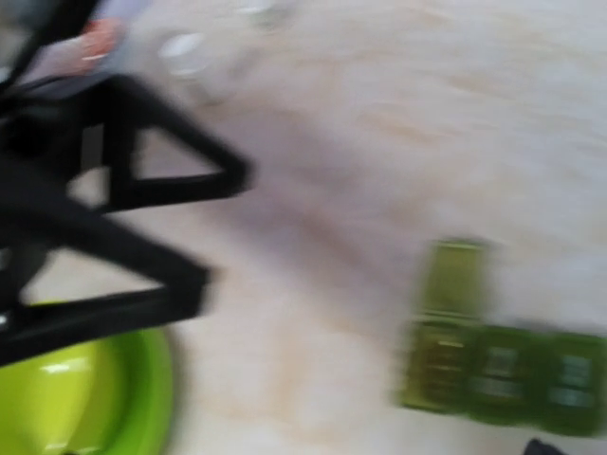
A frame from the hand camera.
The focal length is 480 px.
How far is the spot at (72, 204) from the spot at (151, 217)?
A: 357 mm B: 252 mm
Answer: B
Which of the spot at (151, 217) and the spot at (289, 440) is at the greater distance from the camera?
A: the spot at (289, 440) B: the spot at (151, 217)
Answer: B
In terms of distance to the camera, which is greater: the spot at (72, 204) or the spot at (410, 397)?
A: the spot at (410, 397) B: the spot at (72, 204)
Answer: A
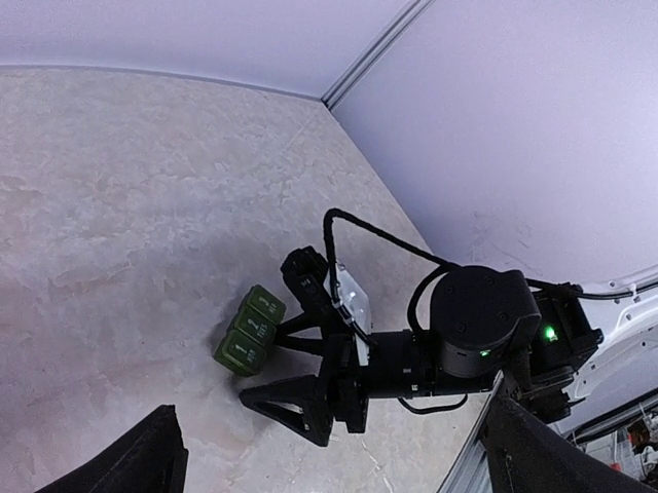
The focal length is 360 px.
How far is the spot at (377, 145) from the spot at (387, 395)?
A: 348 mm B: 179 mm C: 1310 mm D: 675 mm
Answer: D
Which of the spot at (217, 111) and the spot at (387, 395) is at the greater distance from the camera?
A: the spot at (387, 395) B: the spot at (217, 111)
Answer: B
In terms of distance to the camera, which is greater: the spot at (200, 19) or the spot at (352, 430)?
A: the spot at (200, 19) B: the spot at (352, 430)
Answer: A
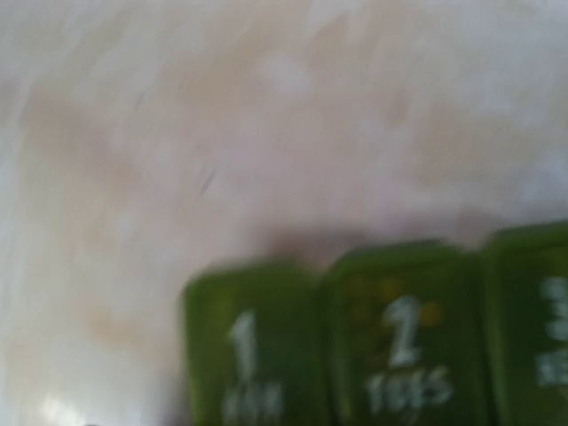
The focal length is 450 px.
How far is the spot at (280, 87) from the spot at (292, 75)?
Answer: 5 mm
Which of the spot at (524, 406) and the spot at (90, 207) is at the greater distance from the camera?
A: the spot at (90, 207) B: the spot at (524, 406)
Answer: A
